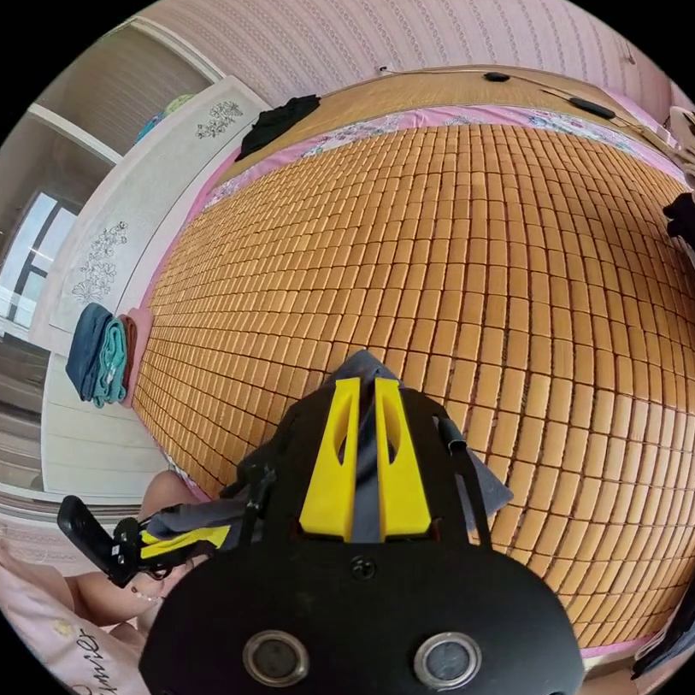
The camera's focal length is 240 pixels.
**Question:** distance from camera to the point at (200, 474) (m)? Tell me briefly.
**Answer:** Approximately 0.304m.

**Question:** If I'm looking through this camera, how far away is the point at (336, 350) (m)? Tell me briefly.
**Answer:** Around 0.263m.

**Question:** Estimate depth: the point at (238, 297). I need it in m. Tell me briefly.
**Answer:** Maybe 0.400m.

